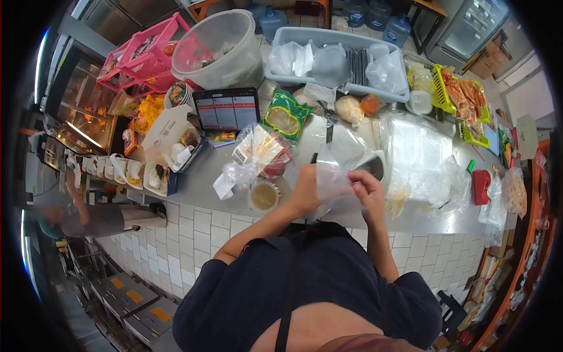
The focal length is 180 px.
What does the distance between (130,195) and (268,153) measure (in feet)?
6.138

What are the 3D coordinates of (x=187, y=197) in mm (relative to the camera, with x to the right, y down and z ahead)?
(-394, 99, 638)

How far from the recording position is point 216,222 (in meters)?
1.545

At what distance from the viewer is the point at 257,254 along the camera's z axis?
0.261 metres

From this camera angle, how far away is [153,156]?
23.30 inches

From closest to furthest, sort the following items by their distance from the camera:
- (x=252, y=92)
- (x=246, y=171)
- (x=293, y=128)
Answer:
(x=246, y=171) < (x=252, y=92) < (x=293, y=128)

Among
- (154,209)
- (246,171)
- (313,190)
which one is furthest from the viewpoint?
(154,209)

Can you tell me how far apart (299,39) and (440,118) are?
664mm

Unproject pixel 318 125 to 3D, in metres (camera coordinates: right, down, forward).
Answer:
(0.111, -0.160, 0.607)

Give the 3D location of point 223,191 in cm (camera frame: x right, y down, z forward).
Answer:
(-20.7, 6.4, 57.0)

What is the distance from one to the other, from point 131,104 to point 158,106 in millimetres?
276

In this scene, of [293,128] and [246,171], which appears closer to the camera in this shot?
[246,171]

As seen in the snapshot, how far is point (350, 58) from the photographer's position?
0.577m

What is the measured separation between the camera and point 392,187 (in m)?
0.507

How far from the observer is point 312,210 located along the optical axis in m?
0.287

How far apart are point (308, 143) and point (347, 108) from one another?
0.580ft

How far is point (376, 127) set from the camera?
57.8cm

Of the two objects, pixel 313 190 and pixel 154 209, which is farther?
pixel 154 209

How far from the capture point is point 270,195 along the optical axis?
49.4 cm

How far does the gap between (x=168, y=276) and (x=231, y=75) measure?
2.407 metres

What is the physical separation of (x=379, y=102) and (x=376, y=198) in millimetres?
393

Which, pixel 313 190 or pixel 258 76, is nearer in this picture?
pixel 313 190

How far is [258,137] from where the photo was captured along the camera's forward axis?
501 millimetres
